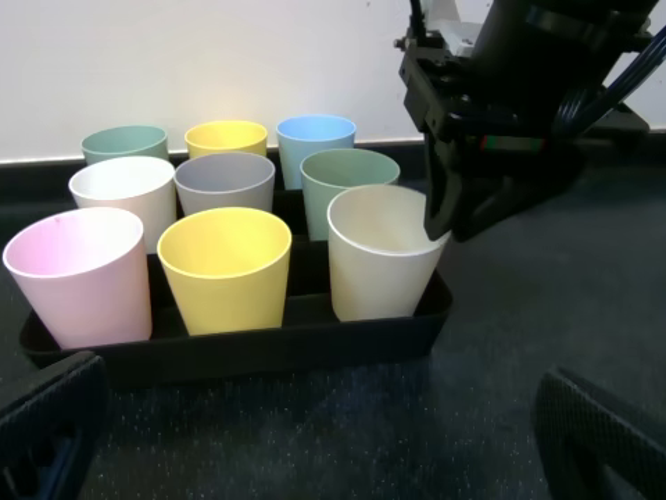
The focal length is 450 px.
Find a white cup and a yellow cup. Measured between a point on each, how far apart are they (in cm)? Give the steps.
White cup: pixel (369, 285), depth ≈ 26.5 cm
Yellow cup: pixel (225, 247), depth ≈ 30.0 cm
Gap across the image ≈ 9.3 cm
Depth gap = 30.0 - 26.5 = 3.5 cm
Total distance = sqrt(gap across the image^2 + depth gap^2) = sqrt(9.3^2 + 3.5^2) = 9.9 cm
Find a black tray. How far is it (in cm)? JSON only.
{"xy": [314, 342], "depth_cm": 26.9}
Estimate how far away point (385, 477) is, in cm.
22.8
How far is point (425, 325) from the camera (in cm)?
26.8
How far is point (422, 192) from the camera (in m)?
0.497
